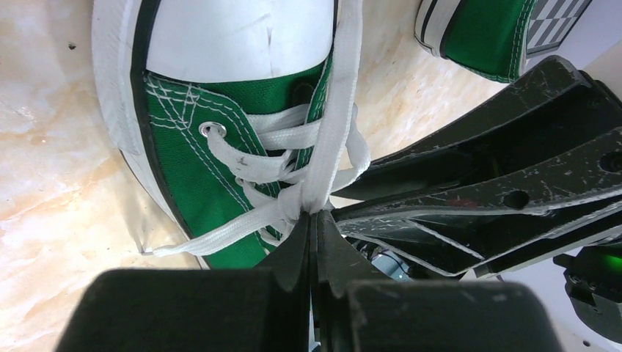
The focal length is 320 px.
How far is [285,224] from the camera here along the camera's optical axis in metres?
0.147

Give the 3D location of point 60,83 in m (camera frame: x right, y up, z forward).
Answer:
(-0.087, 0.031, 0.107)

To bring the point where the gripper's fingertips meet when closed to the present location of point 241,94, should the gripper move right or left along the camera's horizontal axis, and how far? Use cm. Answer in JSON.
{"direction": "left", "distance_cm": 2.6}

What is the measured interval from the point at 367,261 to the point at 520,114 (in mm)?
107

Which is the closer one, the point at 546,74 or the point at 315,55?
the point at 315,55

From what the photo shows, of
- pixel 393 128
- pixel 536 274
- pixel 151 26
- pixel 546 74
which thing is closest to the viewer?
pixel 151 26

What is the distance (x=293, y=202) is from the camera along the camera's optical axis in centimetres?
13.6

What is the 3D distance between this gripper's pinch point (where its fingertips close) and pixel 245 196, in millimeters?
36

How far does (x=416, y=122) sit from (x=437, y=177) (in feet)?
0.656

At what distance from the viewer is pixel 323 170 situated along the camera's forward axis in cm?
13.0

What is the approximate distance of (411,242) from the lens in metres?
0.168

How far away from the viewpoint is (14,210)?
122 mm

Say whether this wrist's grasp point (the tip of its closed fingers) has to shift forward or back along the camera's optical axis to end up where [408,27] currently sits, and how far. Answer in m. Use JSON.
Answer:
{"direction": "forward", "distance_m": 0.077}

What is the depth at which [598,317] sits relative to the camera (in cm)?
21.0

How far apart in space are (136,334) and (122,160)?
0.435 ft

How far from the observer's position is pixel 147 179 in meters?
0.128

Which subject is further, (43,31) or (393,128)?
(393,128)

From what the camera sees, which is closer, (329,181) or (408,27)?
(329,181)

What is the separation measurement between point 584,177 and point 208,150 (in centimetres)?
14.1

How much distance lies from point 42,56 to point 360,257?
0.384 ft

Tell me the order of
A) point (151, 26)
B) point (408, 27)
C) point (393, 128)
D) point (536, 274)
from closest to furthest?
point (151, 26) < point (408, 27) < point (393, 128) < point (536, 274)

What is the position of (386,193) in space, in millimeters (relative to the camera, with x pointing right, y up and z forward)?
(39, -10, 176)

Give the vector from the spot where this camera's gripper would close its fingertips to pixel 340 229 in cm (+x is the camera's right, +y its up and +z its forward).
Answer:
(1.2, -0.6, 0.2)

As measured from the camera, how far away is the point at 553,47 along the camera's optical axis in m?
0.481

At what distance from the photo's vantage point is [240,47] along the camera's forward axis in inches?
3.79

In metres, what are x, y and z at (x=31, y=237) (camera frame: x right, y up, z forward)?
(-0.122, -0.026, 0.134)

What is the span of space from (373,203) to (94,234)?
0.137 m
